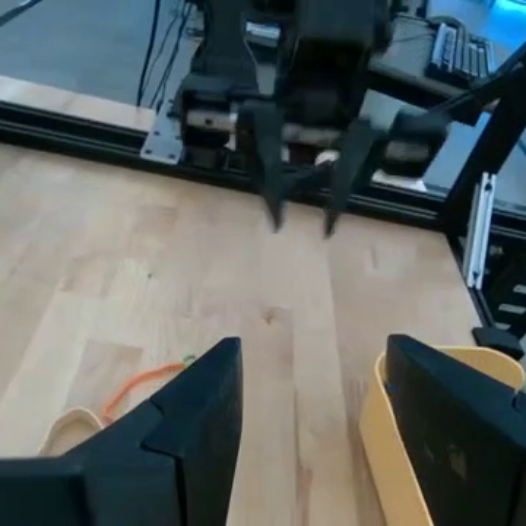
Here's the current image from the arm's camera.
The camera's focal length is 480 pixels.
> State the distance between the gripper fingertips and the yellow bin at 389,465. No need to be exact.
28 cm
